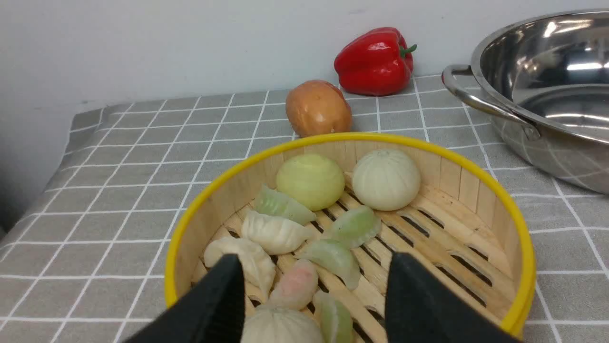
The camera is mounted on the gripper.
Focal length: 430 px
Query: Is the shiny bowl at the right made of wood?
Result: No, the shiny bowl at the right looks like metal, not wood.
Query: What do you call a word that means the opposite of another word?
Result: An antonym
Query: From this vantage point, how far off is the surface at x=27, y=222?
Result: 39 cm
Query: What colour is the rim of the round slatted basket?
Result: The rim of the basket is yellow.
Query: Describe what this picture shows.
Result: A gripper is over a round slatted basket of pale and green food-like items on a grey tiled counter, with a bell pepper, a brown rounded item and a shiny bowl nearby.
